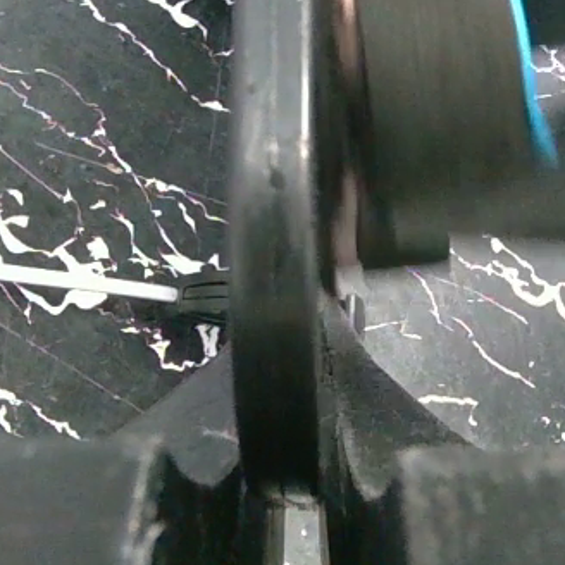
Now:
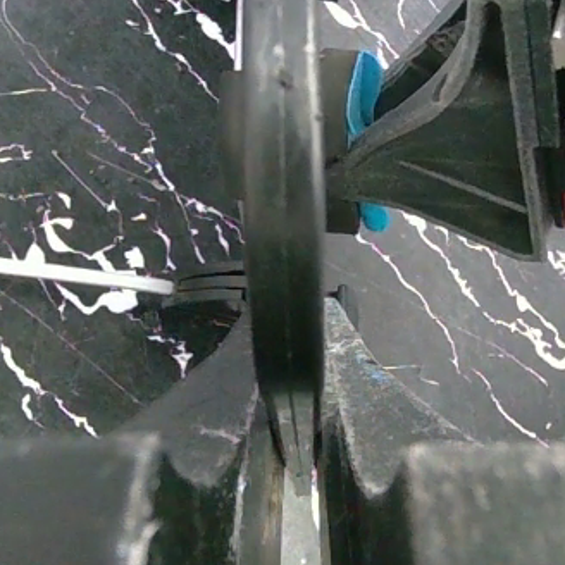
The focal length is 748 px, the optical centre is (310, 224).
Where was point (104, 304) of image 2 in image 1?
[71, 301]
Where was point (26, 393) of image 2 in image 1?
[2, 405]
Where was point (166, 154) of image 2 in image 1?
[118, 134]
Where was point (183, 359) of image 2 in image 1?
[160, 349]
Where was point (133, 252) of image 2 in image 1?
[96, 243]
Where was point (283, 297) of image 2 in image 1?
moved
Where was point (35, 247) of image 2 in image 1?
out of view
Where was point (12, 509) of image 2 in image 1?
on the gripper
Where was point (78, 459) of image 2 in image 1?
on the gripper
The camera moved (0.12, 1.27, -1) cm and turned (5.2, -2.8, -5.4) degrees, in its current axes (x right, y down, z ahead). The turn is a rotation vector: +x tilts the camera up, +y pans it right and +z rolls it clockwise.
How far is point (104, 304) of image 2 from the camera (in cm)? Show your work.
In image 1: (71, 301)
Lens distortion: small
Corrected for the turn = (71, 301) rotated by (-5.2, 2.8, 5.4) degrees = (99, 347)
Parallax in y = 347 - 304 = 43 px
Pixels from centre = 347 - 224 = 123 px
Depth = (focal length · move down - pixels from centre · move ahead) / parallax = (748 · 1.27 - 123 · (-1)) / 43 = (949.96 - (-123)) / 43 = 1072.96 / 43 = 25.0 cm
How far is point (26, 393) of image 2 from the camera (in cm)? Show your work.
In image 1: (2, 405)
Lens distortion: small
Corrected for the turn = (2, 405) rotated by (-5.2, 2.8, 5.4) degrees = (18, 446)
Parallax in y = 446 - 393 = 53 px
Pixels from centre = 446 - 224 = 222 px
Depth = (focal length · move down - pixels from centre · move ahead) / parallax = (748 · 1.27 - 222 · (-1)) / 53 = (949.96 - (-222)) / 53 = 1171.96 / 53 = 22.1 cm
